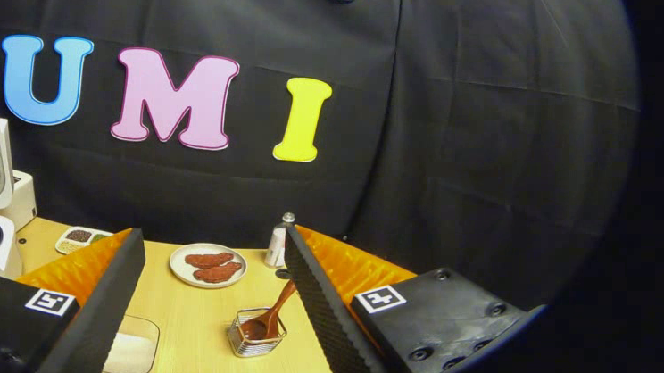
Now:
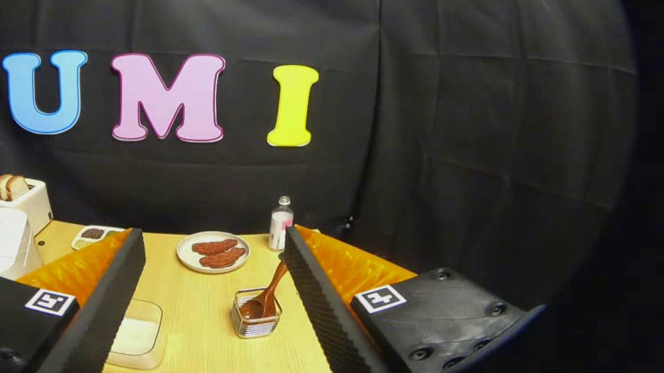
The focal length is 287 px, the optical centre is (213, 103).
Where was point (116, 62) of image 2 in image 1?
[124, 56]
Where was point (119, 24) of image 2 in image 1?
[131, 16]
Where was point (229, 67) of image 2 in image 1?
[243, 73]
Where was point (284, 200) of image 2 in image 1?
[288, 216]
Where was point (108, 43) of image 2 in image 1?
[118, 34]
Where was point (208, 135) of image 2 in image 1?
[212, 142]
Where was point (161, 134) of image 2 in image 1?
[163, 136]
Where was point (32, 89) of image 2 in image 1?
[30, 75]
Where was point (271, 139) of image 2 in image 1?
[277, 152]
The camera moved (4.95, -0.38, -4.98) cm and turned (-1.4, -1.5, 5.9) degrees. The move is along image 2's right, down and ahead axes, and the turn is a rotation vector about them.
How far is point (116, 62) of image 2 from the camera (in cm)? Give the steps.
In image 1: (124, 56)
Lens distortion: too large to triangulate
Depth by eye ≈ 87.2 cm
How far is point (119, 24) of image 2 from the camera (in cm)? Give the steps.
In image 1: (131, 16)
Lens distortion: too large to triangulate
Depth by eye ≈ 86.2 cm
